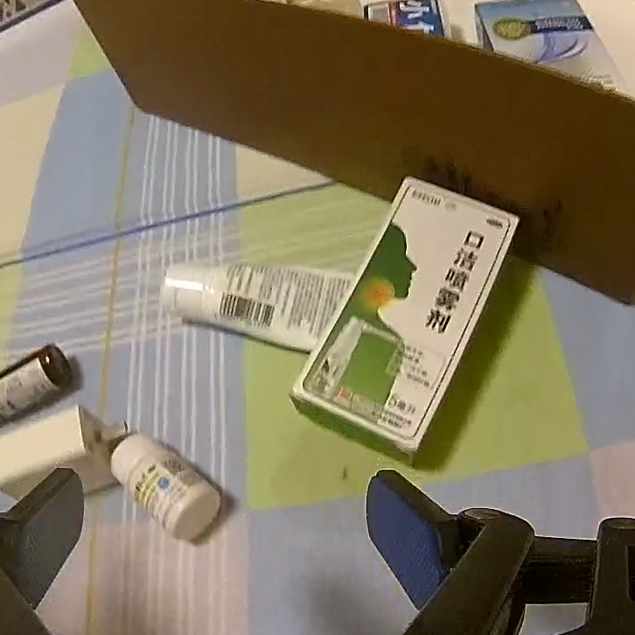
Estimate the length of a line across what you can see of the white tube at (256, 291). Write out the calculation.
True span ≈ 3.6 cm
Edges: (250, 339), (260, 264)
Apparent span = √((260 - 250)² + (339 - 264)²) = 76 px
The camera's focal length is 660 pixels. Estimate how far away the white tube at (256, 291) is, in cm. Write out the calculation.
Depth = focal length · true span / apparent span = 660 · 3.6 / 76 = 31.3 cm
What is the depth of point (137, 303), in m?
0.35
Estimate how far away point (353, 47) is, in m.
0.25
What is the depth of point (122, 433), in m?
0.30
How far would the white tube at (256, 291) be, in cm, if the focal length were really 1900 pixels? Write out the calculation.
Depth = focal length · true span / apparent span = 1900 · 3.6 / 76 = 90.0 cm
